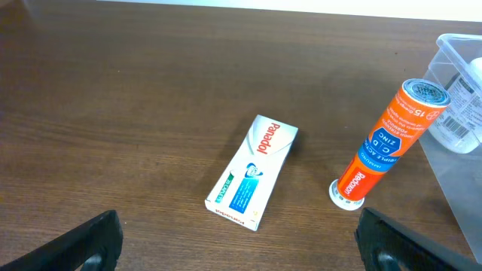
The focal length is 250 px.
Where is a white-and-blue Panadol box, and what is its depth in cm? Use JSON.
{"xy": [238, 196], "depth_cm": 21.7}
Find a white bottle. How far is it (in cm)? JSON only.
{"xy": [456, 128], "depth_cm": 25.7}
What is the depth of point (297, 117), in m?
0.328
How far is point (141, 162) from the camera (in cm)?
27.1
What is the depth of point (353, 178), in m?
0.214
